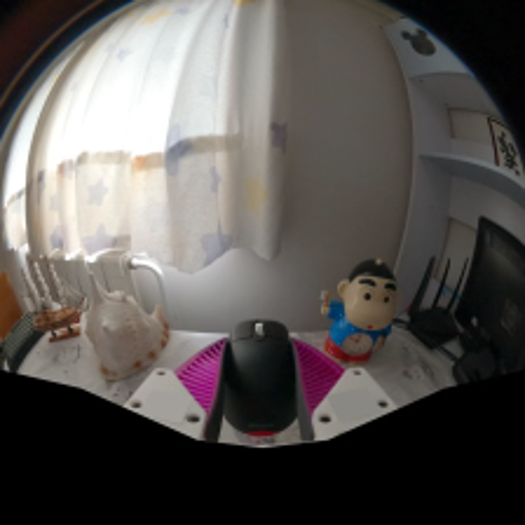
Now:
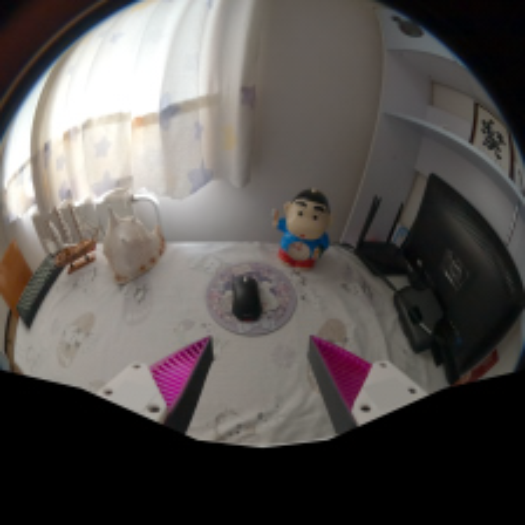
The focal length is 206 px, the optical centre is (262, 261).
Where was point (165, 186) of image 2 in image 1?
[170, 253]
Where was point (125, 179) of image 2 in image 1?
[123, 238]
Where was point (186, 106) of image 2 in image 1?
[200, 144]
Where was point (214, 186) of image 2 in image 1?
[234, 257]
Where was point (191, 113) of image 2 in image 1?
[206, 155]
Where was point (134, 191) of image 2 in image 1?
[133, 254]
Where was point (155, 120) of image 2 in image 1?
[160, 163]
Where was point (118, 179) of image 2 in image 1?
[115, 236]
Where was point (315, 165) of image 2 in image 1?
[354, 227]
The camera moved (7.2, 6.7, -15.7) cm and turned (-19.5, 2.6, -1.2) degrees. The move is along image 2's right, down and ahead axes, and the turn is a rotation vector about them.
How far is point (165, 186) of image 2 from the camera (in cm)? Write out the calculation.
In image 1: (170, 253)
Lens distortion: too large to triangulate
Depth by eye ≈ 62.7 cm
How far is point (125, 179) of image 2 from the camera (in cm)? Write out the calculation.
In image 1: (123, 238)
Lens distortion: too large to triangulate
Depth by eye ≈ 65.4 cm
